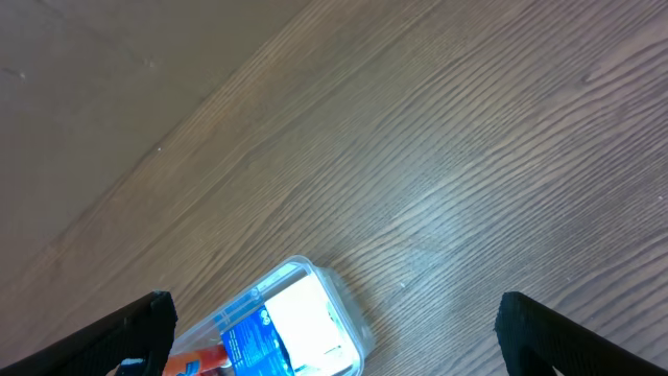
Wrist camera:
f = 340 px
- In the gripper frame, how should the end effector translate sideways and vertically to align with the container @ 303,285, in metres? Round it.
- 0.03 m left; 0.20 m down
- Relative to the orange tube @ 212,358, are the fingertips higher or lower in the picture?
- Higher
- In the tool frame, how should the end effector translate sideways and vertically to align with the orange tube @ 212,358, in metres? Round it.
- 0.16 m left; 0.31 m down
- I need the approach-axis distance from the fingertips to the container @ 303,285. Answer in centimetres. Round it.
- 25 cm
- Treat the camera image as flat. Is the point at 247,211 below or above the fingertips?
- Above
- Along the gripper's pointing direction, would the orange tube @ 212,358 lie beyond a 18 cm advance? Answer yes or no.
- Yes
